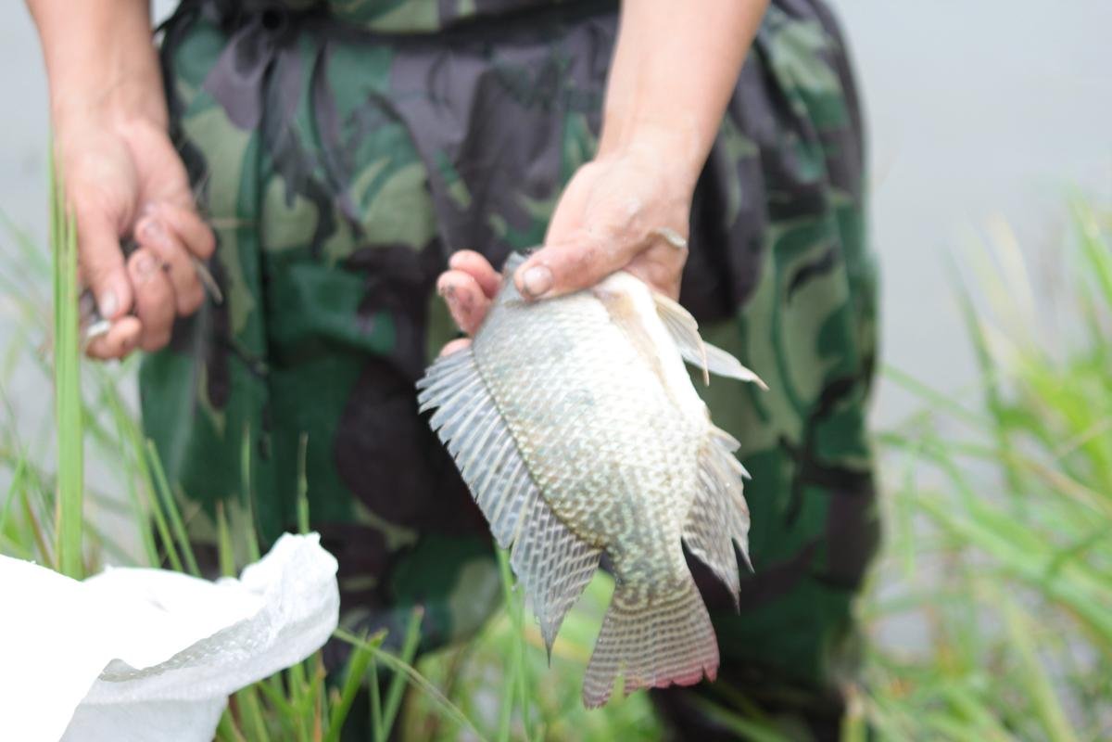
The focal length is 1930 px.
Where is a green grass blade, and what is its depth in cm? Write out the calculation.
Location: (67, 390)
Edge pixels: (54, 166), (73, 576)
Apparent span = √((73 − 54)² + (576 − 166)²) = 410 px
Actual span ≈ 17.0 cm
Distance = focal length × actual span / apparent span = 1930 × 17.0 / 410 = 80.0 cm
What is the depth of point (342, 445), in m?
1.024
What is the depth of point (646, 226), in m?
0.816
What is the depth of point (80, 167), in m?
0.920
